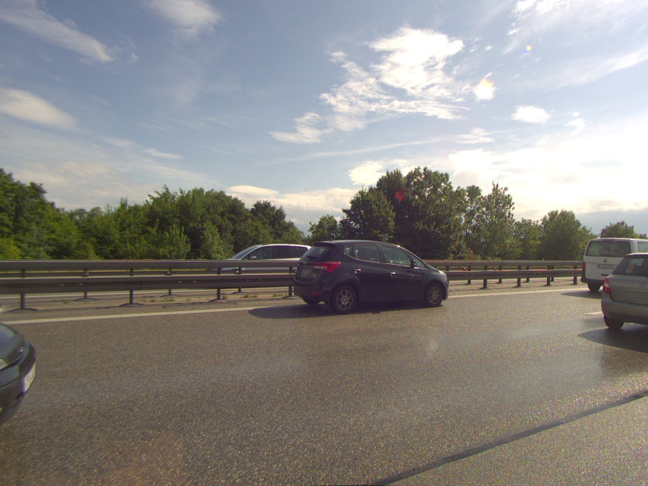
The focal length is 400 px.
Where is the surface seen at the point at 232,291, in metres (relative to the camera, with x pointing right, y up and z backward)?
(-2.73, -1.41, -12.22)

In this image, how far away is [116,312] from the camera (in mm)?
8206

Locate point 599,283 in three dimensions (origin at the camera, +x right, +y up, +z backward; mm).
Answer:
(5042, -708, -6942)

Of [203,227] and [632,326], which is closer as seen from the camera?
[632,326]

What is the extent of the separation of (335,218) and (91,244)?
26419 mm

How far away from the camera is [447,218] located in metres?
45.6

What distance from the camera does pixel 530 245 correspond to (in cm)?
7049

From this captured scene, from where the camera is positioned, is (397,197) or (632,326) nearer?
(632,326)

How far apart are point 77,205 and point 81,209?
3.09ft

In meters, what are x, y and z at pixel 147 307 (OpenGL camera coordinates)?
(-3.79, -1.34, -8.90)

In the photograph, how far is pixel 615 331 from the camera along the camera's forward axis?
6698 millimetres

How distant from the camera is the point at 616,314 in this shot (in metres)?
6.57

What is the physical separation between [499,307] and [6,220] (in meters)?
55.2

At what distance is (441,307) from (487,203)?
4565 centimetres

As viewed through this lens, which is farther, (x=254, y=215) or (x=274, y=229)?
(x=274, y=229)

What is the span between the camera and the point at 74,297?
10548 millimetres

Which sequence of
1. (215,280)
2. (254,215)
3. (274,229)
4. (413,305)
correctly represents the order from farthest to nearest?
(274,229), (254,215), (215,280), (413,305)

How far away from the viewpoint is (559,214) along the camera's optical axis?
195 feet

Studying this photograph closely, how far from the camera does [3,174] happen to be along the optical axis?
50.2 m

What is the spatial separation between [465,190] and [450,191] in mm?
4656

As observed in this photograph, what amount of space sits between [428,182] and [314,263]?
4311 cm

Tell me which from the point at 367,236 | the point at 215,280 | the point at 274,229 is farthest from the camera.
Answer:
the point at 274,229

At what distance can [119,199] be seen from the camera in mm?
56535
